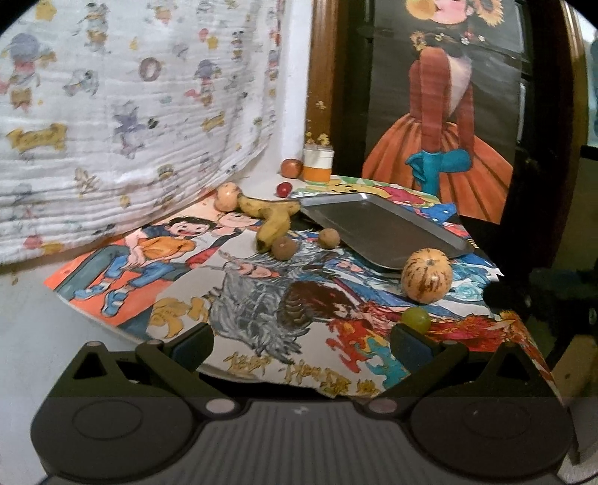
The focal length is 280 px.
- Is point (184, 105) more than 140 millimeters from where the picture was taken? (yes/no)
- Yes.
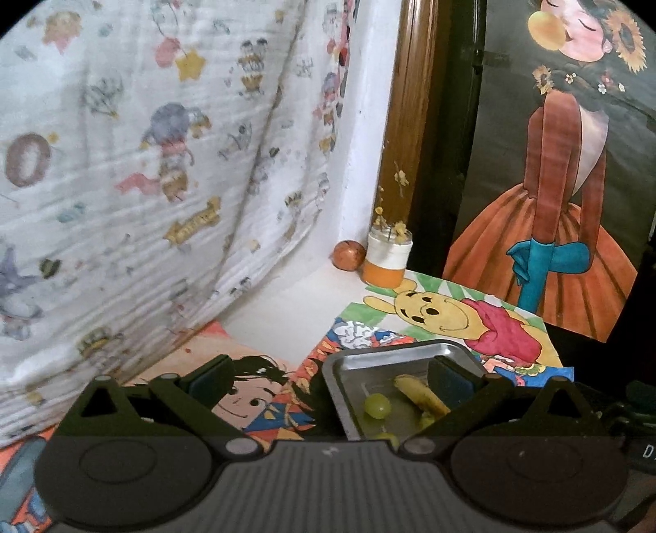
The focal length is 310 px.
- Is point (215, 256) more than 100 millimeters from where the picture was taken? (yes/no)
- Yes.
